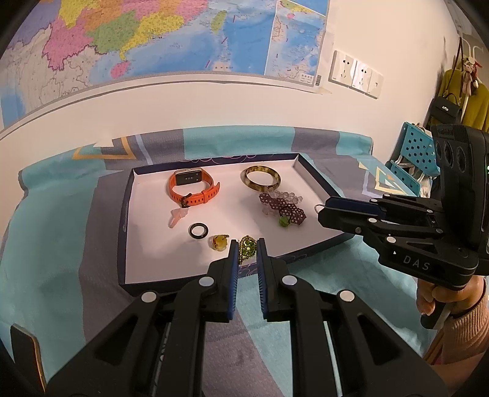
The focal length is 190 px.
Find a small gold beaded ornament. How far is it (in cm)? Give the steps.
Location: (247, 245)
Edges: (247, 259), (248, 235)
Size in the image = √((248 − 247)² + (259 − 235)²) = 24 px
True size ≈ 1.7 cm
Distance from the camera = focal length × true size / size in the image = 190 × 1.7 / 24 = 13.5 cm
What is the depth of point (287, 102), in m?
0.380
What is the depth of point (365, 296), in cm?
17.3
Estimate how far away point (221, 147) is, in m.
0.372
